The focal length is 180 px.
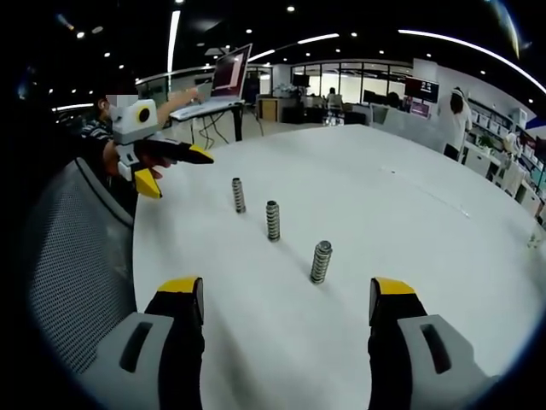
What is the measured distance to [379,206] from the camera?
299mm

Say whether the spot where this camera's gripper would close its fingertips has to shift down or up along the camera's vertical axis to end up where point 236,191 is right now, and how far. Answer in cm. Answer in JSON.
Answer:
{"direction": "up", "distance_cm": 7.9}

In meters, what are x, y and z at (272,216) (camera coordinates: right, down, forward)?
(-0.009, 0.017, 0.218)

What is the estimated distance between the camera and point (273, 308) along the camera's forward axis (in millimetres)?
158

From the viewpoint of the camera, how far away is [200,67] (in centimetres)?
413.2

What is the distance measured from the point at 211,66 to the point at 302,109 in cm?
338.1

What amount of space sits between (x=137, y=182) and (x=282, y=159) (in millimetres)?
383

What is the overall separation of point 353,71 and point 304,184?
19.134 ft

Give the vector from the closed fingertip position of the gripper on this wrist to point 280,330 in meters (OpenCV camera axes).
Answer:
(-0.004, 0.057, 0.013)

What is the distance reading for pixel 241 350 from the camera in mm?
119

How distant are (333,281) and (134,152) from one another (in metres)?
0.32

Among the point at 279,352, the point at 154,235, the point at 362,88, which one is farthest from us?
the point at 362,88

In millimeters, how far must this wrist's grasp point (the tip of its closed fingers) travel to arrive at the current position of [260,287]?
67

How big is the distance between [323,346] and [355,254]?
0.12 m

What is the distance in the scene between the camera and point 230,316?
149 mm

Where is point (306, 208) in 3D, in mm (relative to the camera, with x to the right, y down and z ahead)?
(45, 10, 301)

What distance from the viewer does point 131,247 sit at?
0.23 metres

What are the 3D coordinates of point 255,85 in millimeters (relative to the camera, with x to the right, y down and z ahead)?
(-750, -3591, 4689)

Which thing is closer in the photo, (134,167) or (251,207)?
(134,167)

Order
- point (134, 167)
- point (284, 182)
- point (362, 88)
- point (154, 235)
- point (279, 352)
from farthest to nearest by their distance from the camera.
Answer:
1. point (362, 88)
2. point (284, 182)
3. point (154, 235)
4. point (134, 167)
5. point (279, 352)

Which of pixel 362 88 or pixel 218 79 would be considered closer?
pixel 218 79

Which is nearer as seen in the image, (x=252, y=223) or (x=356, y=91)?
(x=252, y=223)

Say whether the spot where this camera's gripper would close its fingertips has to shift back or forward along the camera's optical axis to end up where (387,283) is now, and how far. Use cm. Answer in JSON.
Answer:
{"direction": "back", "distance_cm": 5.4}

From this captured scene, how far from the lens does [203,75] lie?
4.38m

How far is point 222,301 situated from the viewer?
163mm

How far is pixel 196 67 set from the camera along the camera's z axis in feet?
13.47

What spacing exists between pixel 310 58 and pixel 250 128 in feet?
12.49
